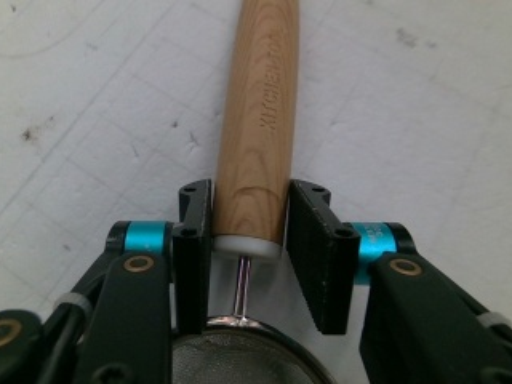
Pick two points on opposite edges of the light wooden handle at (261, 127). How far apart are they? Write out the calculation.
Real size ~ 1.9 cm
Edges: (223, 123), (293, 131)
Size in the image = sqrt((293 - 223)**2 + (131 - 123)**2) = 70 px
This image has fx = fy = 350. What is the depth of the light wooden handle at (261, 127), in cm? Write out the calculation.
Depth = focal length * real size / size in the image = 350 * 1.9 / 70 = 9.5 cm
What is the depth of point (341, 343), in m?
0.100
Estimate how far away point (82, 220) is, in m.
0.114
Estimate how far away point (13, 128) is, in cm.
12.4
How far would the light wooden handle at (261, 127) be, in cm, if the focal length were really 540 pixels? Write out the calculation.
Depth = focal length * real size / size in the image = 540 * 1.9 / 70 = 14.7 cm
